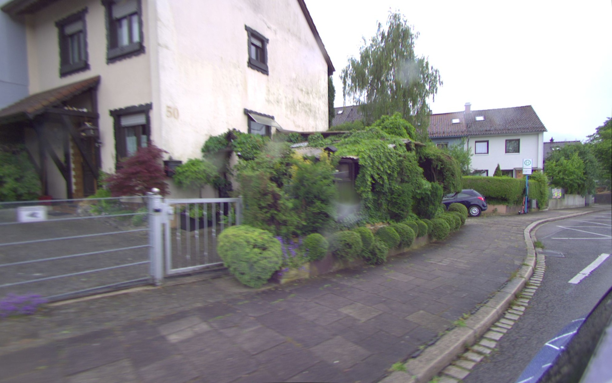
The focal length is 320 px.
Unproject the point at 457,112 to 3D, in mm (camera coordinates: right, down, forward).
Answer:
(17137, -8019, 34917)

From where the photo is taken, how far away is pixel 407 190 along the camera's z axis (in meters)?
7.03

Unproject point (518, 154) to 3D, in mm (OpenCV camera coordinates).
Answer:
(19970, -2958, 29184)

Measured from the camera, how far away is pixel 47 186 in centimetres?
1001

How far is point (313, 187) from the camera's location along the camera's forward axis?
204 inches

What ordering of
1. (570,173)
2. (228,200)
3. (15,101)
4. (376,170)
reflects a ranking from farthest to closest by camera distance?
(570,173) → (15,101) → (376,170) → (228,200)

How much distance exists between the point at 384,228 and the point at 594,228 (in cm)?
1265

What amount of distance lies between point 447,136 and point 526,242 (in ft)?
80.2

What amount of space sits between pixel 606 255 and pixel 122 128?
12.2 m

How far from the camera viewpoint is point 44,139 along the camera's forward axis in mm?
8718

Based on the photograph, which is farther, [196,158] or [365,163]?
[196,158]

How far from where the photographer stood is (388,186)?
720 centimetres

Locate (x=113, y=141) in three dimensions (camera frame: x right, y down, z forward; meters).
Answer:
(-4.94, -1.16, 8.30)

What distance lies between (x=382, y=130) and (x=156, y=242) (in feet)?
22.8

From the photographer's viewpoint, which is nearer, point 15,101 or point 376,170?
point 376,170

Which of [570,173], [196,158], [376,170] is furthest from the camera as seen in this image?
[570,173]

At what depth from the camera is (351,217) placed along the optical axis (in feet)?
20.8

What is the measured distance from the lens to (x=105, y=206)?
7.77 meters

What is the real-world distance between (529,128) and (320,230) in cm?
3136

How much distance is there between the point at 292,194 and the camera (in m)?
5.68

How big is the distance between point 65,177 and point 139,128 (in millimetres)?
3266

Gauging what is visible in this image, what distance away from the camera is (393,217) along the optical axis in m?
7.30

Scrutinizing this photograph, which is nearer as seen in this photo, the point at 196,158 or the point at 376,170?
the point at 376,170
